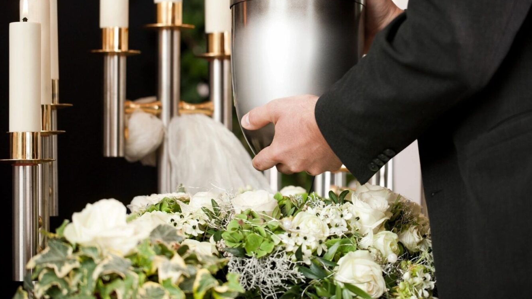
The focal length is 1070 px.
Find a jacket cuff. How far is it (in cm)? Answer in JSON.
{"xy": [339, 138], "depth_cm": 140.4}
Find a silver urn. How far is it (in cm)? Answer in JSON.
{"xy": [292, 32], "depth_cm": 148.8}
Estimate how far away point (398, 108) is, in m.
1.34
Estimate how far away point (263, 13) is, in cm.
150.1
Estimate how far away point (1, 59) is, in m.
2.27
